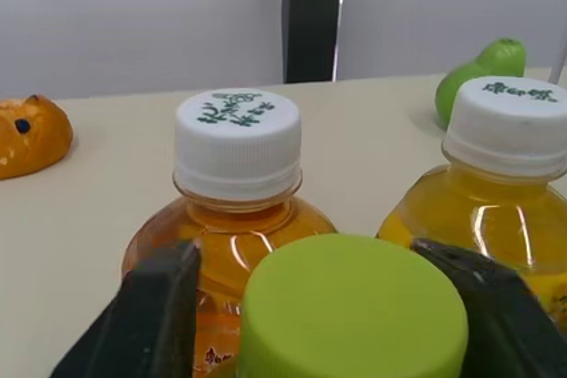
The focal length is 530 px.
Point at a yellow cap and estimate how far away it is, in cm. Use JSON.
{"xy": [354, 342], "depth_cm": 6.9}
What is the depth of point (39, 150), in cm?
39.9
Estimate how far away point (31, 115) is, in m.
0.399
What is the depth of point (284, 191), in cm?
12.8
